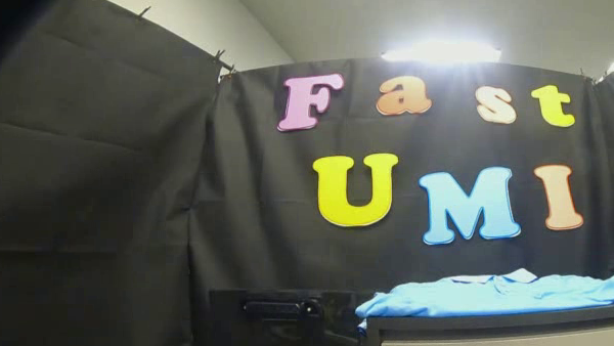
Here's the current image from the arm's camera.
Give the depth of the blue garment at pixel <515, 292> relative to the camera. (in m) Reply in plain English. About 0.35 metres from the camera.
Check the photo: how much farther is the spot at pixel <277, 125> than the spot at pixel <557, 251> in m? Reply in plain English. About 0.54 metres.
is the spot at pixel <271, 118> nearer to camera compared to the spot at pixel <432, 226>
(yes/no) No.
Say how far the spot at pixel <492, 91> is from the spot at pixel <354, 70>. (in m) Reply in plain English. Somewhere around 0.63 metres.
Range to the spot at pixel <301, 69> in m? Reply in plain English. Somewhere near 1.56 metres.
Calculate the distance from the spot at pixel <301, 69> to the spot at pixel <557, 251>. (in m) Reply in plain English. Estimated: 1.42 metres.
Work out how far the spot at pixel <492, 91> is from the camera's viewpoint. (in m) Reply in plain English. Depth: 1.30 metres.
Under 2.4 metres from the camera, the spot at pixel <354, 70>? (yes/no) Yes.
